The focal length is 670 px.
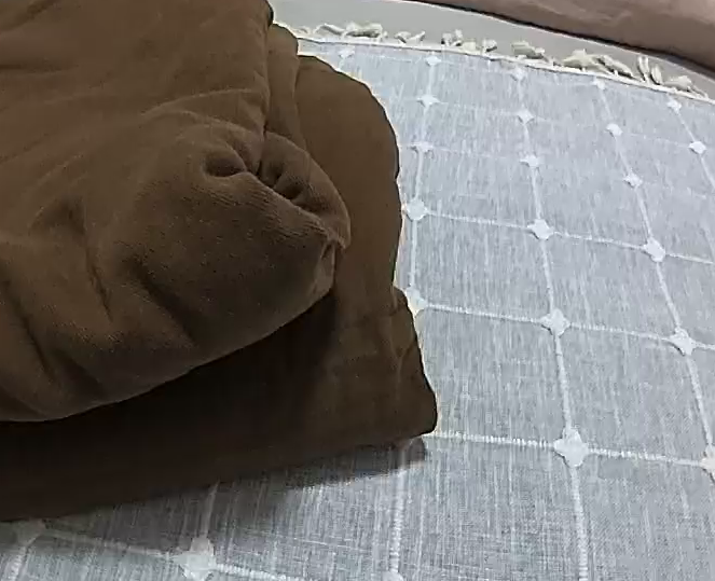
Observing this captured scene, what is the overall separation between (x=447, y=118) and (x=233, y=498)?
0.298 m

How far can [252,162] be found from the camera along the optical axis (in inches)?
8.95

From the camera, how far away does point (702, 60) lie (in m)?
0.578

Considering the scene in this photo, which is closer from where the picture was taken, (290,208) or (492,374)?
(290,208)

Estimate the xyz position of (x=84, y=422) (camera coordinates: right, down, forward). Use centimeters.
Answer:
(-9.7, 4.5, 21.9)

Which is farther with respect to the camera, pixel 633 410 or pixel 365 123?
pixel 365 123

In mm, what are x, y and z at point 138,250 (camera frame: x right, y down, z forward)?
(-66, -14, 198)

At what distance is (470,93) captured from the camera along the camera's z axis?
1.519 feet

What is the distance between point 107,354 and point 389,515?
0.366 ft

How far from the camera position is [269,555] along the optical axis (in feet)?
0.692

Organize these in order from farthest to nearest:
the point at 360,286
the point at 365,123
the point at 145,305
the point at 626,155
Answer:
the point at 626,155
the point at 365,123
the point at 360,286
the point at 145,305

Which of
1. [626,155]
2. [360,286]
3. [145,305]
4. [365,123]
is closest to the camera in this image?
[145,305]

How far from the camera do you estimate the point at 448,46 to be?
0.520 m

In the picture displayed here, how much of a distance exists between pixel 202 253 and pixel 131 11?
24.6cm

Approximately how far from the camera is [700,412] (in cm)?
26.6

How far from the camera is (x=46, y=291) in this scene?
7.78 inches

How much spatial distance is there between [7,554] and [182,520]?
0.224 feet

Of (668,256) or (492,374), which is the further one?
(668,256)

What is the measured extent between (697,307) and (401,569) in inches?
8.39

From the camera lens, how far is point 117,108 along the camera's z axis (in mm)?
302

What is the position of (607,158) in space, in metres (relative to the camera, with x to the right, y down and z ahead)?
(0.164, -0.092, 0.411)

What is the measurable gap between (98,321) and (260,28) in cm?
22.7

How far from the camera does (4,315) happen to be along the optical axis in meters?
0.195
